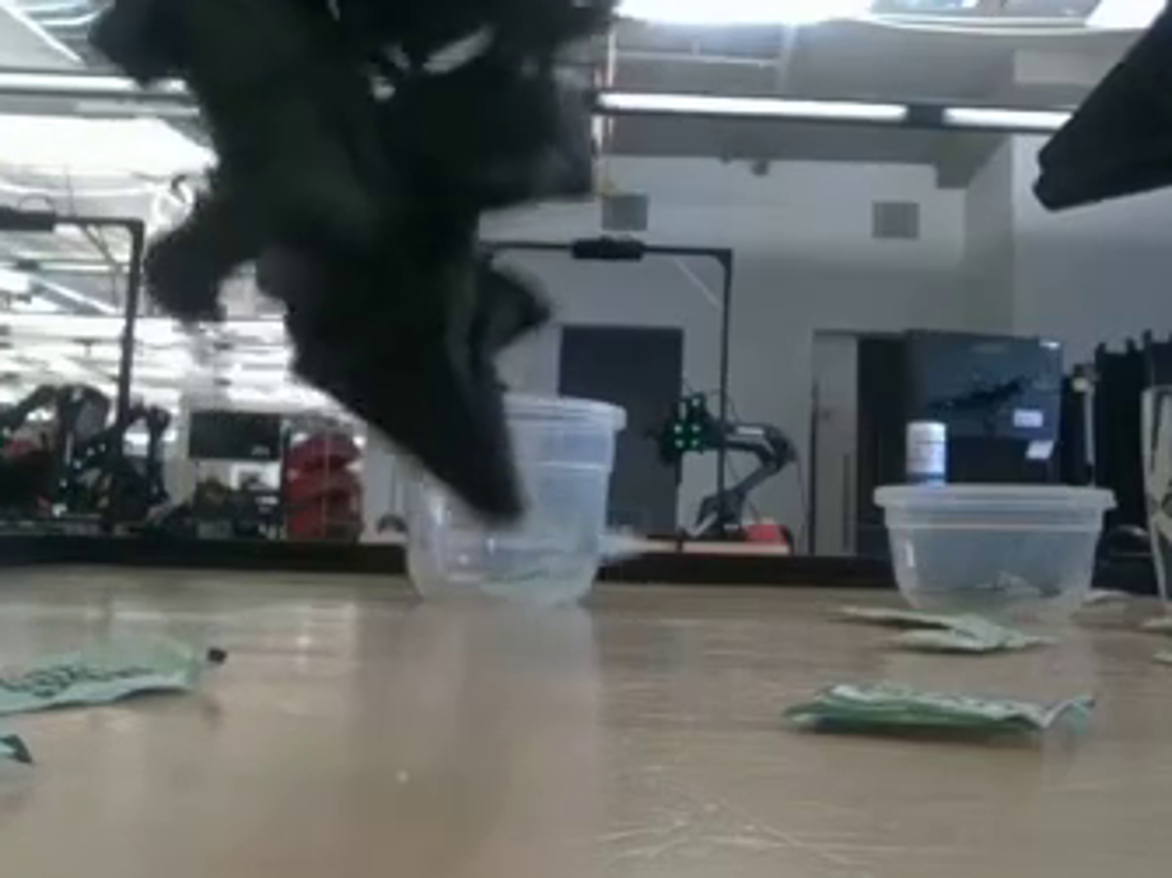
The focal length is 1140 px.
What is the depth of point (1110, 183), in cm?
37.2
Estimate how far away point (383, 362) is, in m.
0.360
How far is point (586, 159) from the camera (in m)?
0.376
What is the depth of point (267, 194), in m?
0.283
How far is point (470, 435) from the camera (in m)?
0.355
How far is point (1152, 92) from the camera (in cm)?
33.5
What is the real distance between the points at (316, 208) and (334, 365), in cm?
8.1
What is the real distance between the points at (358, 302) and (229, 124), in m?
0.081
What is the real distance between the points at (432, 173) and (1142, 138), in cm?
21.4
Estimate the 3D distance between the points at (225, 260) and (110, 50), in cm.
15.2
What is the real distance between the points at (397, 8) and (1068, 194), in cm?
22.9
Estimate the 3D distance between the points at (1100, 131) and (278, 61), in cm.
25.6
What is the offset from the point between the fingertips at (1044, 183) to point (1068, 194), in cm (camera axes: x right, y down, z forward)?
1.1, 0.2, 0.9
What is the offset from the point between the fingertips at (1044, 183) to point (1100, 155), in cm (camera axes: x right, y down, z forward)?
1.0, -0.4, -2.2
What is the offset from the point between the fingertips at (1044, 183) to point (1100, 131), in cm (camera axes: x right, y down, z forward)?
1.0, -1.1, -2.3
